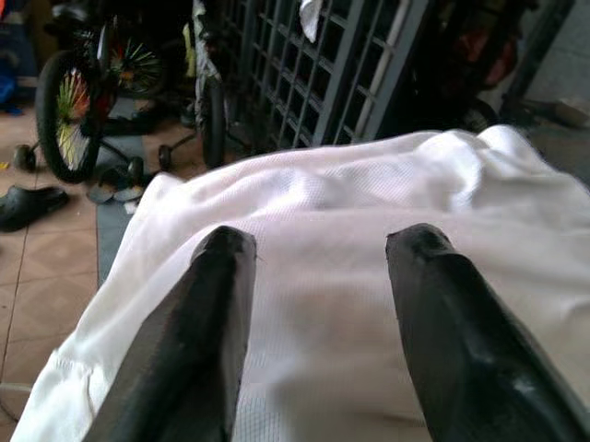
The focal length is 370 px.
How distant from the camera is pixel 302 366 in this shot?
0.102 meters

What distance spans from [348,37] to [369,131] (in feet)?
0.838

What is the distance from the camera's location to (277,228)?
0.447 ft

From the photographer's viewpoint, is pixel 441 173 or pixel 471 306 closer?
pixel 471 306

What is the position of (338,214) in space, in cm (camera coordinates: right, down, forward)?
(1.7, 0.0, 14.6)

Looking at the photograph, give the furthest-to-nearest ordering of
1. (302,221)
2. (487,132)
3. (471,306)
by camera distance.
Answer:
(487,132), (302,221), (471,306)

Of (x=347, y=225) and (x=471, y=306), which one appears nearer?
(x=471, y=306)

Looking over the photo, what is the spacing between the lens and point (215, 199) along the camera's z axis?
0.174m

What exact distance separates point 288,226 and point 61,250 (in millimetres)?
1157

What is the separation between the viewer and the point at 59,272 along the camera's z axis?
1.023 metres

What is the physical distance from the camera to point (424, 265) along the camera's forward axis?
0.080 meters

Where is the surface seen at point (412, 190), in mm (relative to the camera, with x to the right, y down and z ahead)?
(55, -10, 174)

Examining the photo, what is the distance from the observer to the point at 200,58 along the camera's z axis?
4.584ft

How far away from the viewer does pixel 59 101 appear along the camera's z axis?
1.040 m

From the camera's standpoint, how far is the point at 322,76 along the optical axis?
1.157 metres

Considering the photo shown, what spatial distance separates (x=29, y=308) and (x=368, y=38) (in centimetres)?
109.9

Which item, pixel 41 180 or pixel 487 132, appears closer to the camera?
pixel 487 132

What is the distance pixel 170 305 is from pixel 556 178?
195 millimetres

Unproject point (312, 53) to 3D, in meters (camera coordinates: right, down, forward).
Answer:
(0.056, -0.493, 1.168)

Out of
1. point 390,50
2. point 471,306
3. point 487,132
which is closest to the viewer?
point 471,306

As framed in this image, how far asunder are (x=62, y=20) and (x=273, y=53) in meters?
0.657

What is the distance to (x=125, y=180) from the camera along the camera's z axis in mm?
1270

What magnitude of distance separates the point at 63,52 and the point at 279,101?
673mm
